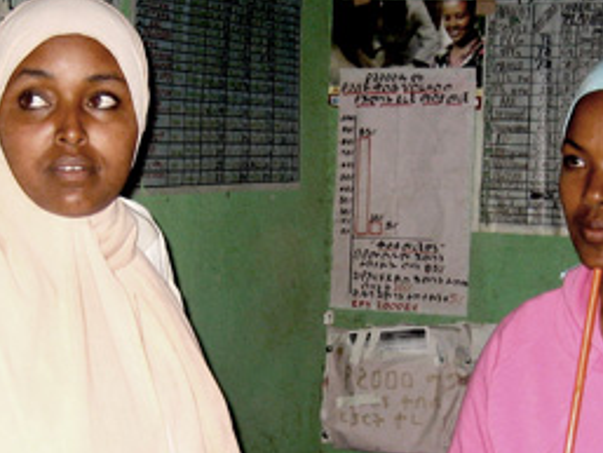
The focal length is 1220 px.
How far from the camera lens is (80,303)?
56.8 inches

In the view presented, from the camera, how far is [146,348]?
1.53 metres

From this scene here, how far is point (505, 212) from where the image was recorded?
3.14 meters

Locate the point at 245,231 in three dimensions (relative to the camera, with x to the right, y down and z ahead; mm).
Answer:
(-136, 12, 2977)

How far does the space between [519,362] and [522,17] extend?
1.81 m

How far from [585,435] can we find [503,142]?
6.04 feet

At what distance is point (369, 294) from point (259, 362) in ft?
1.34

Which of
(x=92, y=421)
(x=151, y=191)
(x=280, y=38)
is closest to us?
(x=92, y=421)

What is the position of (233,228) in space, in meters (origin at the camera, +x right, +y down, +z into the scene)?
(-0.16, 0.01, 2.93)

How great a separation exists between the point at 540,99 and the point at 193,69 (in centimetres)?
91

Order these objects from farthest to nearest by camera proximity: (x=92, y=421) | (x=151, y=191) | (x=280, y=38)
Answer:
(x=280, y=38)
(x=151, y=191)
(x=92, y=421)

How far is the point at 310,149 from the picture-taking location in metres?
3.26

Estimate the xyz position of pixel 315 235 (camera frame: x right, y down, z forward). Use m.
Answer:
(0.04, 0.03, 3.29)

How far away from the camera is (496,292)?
3.15m

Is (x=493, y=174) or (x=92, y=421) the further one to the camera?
(x=493, y=174)

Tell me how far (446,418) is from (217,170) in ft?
3.02

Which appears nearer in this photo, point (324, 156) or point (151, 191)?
point (151, 191)

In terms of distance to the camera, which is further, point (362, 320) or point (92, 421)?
point (362, 320)

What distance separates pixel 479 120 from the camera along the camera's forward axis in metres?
3.17

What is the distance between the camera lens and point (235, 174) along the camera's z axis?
9.60 ft

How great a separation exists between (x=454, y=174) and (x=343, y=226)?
0.34 meters

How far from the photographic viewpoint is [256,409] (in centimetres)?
304

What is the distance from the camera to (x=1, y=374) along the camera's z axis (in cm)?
130
